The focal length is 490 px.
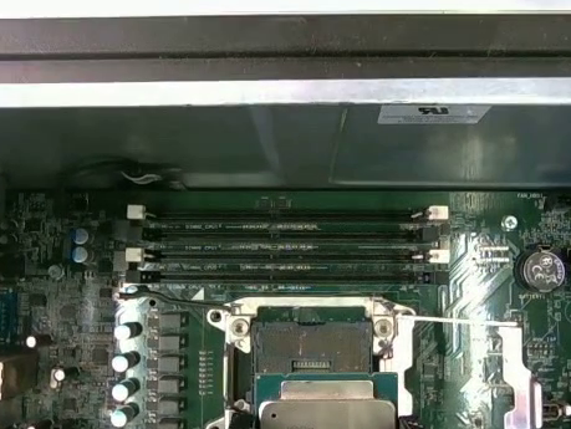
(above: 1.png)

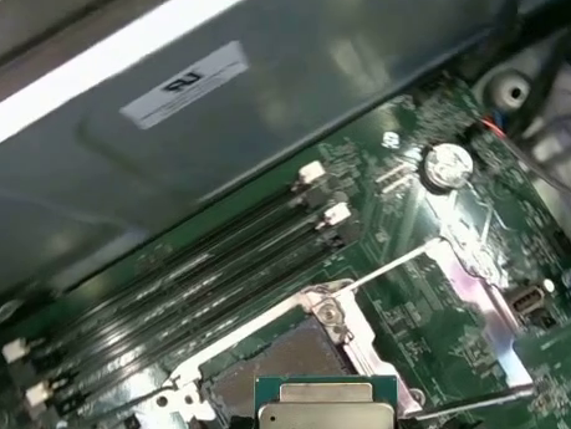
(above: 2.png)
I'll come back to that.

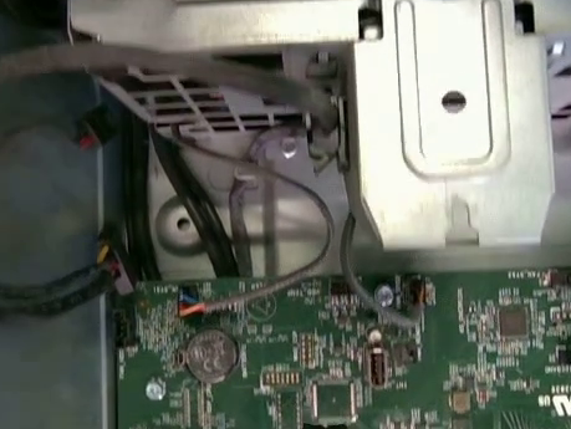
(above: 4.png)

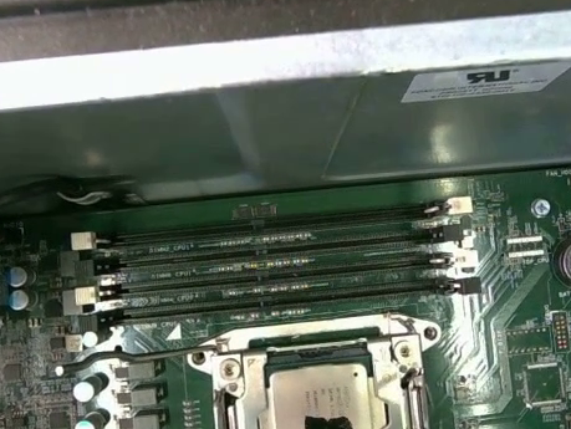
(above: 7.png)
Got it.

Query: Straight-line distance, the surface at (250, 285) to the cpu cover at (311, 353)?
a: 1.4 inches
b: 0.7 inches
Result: a
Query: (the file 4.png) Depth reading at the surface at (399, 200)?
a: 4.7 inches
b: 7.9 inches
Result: a
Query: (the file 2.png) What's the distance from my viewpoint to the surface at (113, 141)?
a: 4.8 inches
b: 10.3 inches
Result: a
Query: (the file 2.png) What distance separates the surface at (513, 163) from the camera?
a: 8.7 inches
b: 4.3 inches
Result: a
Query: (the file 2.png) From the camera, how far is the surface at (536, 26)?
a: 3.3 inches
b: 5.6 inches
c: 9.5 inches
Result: c
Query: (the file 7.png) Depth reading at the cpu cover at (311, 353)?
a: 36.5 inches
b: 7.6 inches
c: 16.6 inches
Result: b
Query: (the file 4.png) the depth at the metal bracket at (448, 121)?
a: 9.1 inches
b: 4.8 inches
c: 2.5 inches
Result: b
